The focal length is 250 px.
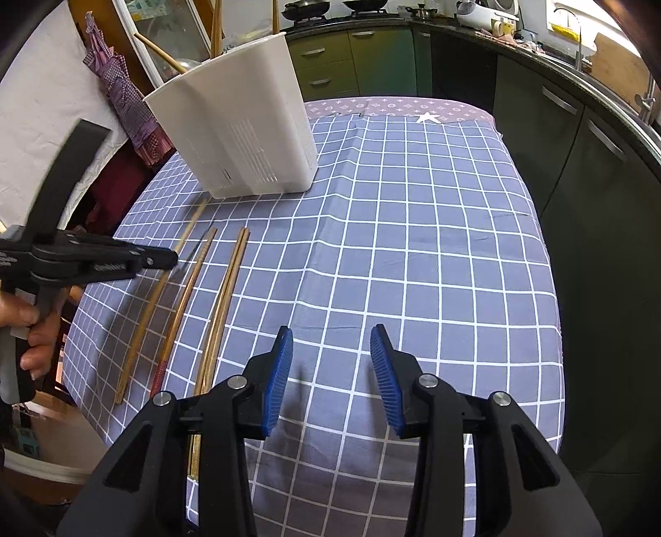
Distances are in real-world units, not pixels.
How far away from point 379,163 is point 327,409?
0.240m

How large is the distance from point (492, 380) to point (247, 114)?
268 mm

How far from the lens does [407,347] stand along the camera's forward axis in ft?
0.512

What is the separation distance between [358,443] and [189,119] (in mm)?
290

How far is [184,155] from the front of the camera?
220mm

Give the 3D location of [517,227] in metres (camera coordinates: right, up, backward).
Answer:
(0.169, 0.041, -0.179)

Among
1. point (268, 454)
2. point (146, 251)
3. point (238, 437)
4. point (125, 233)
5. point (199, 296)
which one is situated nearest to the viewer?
point (238, 437)

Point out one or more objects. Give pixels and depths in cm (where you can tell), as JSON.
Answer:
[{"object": "blue checked cloth", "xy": [413, 247], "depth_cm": 19.3}, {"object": "purple cloth", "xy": [123, 95]}, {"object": "holder", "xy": [244, 132], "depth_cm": 19.0}, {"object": "chopstick", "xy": [188, 231], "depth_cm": 26.6}]

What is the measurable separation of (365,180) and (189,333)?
0.727 feet

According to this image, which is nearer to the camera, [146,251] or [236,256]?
[146,251]

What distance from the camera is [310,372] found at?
0.527ft

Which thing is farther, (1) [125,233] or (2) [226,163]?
(1) [125,233]

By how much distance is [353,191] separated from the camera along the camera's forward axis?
237 mm

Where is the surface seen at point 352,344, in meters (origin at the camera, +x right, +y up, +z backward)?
(0.016, -0.048, -0.165)

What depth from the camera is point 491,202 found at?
0.654 ft

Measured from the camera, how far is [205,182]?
0.258 metres

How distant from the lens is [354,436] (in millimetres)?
133

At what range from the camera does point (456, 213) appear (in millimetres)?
201
